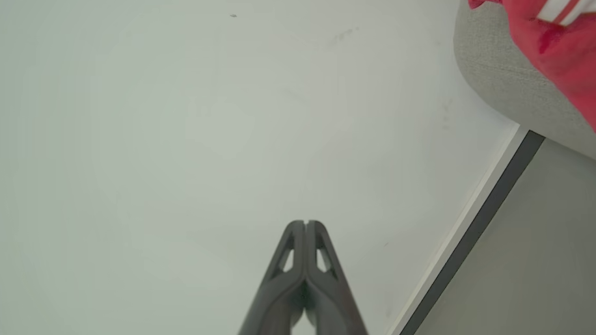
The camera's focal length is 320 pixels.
Prompt: Could you estimate how far the surface at (x=84, y=76) is from the camera (cm)?
Response: 52.9 centimeters

Prompt: Need depth of the surface at (x=36, y=201) from the camera. (in cm)
Response: 60.5 centimeters

Prompt: Which one is deeper in the image, the surface at (x=388, y=229) or the surface at (x=433, y=23)?
Response: the surface at (x=388, y=229)

Prompt: Looking at this photo, what's the depth of the surface at (x=395, y=211) (cm)?
Response: 63.3 centimeters

Prompt: How much distance separates the camera from the surface at (x=58, y=84) (cm)?
Response: 53.2 centimeters

